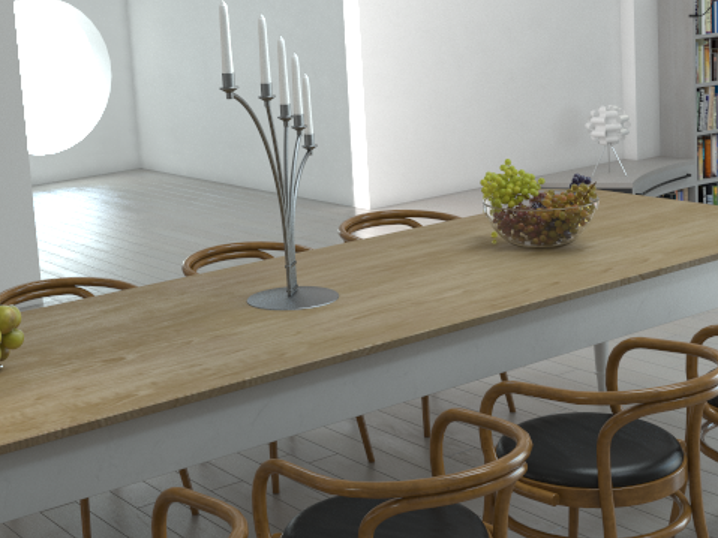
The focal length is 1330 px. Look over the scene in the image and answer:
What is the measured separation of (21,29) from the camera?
18220mm

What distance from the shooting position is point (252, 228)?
8.94 m

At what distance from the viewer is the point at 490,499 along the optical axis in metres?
3.57

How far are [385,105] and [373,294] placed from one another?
5.65m

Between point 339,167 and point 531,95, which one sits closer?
point 339,167

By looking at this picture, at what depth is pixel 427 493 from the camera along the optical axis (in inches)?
105

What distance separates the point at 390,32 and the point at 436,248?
16.9 feet

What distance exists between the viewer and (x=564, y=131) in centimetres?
1044

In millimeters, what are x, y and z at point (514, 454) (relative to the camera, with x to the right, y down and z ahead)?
(314, 376, 2771)

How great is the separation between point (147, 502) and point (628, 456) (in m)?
1.77

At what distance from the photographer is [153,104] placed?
11566 mm

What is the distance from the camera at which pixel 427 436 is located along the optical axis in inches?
195

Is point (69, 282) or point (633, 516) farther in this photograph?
point (69, 282)

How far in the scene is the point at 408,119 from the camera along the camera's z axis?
9473 millimetres

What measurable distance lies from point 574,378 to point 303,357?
2.51 meters

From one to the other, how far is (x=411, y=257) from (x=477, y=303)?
627mm

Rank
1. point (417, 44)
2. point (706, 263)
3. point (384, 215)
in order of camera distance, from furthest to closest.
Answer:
1. point (417, 44)
2. point (384, 215)
3. point (706, 263)

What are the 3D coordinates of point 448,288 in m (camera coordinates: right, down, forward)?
(0.25, 0.05, 3.84)

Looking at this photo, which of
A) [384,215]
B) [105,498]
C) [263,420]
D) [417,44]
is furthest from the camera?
[417,44]

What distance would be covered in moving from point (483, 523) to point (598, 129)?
7330 millimetres

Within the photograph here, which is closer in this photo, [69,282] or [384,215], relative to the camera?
[69,282]

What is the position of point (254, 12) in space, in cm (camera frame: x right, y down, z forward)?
(-80, -196, 1006)

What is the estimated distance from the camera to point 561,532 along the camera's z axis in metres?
4.12
